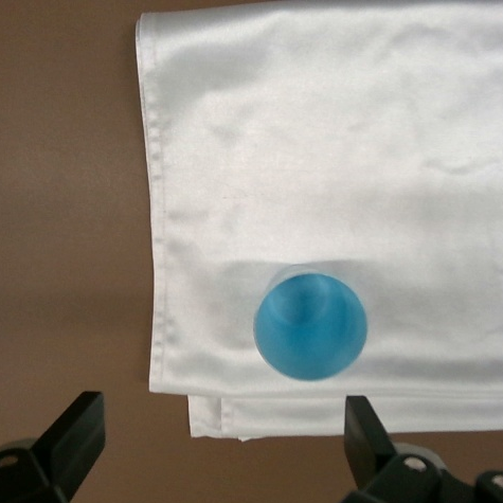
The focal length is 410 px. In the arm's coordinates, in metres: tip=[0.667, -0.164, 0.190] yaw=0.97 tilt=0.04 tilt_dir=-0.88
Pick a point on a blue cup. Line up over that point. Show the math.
Blue cup: pixel (309, 320)
Where the gripper would land: (241, 303)
Offset right in the image ≈ 0.056 m
Offset up in the image ≈ -0.013 m
Image right, in the arm's axes = (cos(yaw), sin(yaw)) = (cos(0.97), sin(0.97)) = (0.565, 0.825)
Image up, in the arm's axes = (-sin(yaw), cos(yaw)) = (-0.825, 0.565)
Move = offset right * image right + offset up * image up = 0.056 * (0.565, 0.825) + (-0.013) * (-0.825, 0.565) = (0.042, 0.039) m
New position = tip + move = (0.667, -0.164) + (0.042, 0.039) = (0.709, -0.125) m
Distance to move = sqrt(0.042^2 + 0.039^2) = 0.057 m
Lined up before the move (within 0.02 m)? 0.057 >= 0.02, so no
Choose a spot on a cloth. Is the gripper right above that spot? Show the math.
Cloth: pixel (392, 147)
Where the gripper would land: (241, 303)
Offset right in the image ≈ 0.125 m
Offset up in the image ≈ 0.128 m
Image right, in the arm's axes = (cos(yaw), sin(yaw)) = (cos(0.97), sin(0.97)) = (0.565, 0.825)
Image up, in the arm's axes = (-sin(yaw), cos(yaw)) = (-0.825, 0.565)
Move = offset right * image right + offset up * image up = 0.125 * (0.565, 0.825) + 0.128 * (-0.825, 0.565) = (-0.035, 0.175) m
New position = tip + move = (0.667, -0.164) + (-0.035, 0.175) = (0.632, 0.011) m
Distance to move = sqrt((-0.035)^2 + 0.175^2) = 0.178 m
Lined up (within 0.02 m)? 0.178 >= 0.02, so no
